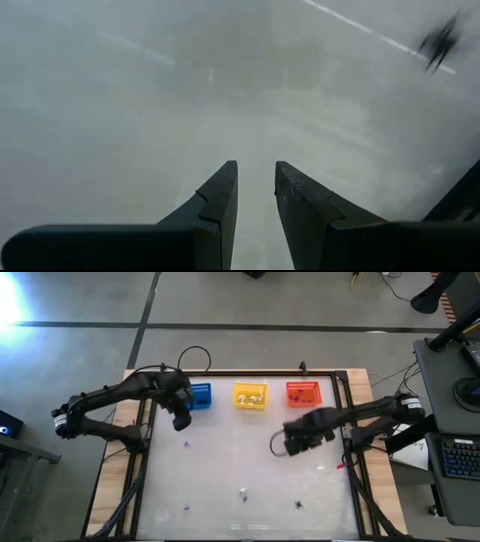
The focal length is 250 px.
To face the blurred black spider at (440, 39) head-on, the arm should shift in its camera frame up.
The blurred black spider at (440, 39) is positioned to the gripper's right.
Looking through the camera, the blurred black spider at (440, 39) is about 0.16m away.
